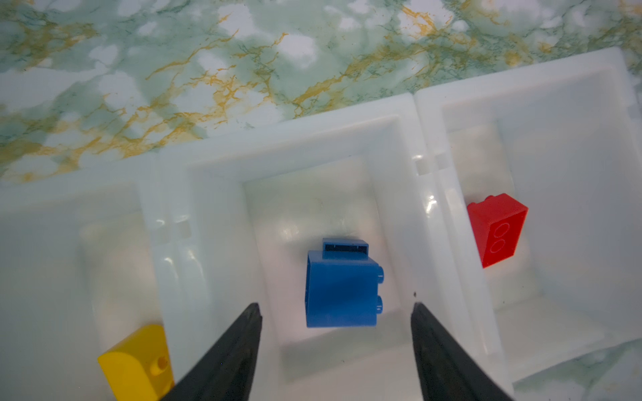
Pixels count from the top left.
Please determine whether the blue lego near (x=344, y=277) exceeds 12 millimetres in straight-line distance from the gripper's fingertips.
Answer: yes
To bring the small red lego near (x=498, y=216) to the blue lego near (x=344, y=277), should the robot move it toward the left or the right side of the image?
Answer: left
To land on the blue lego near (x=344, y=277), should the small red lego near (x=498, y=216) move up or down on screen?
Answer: down
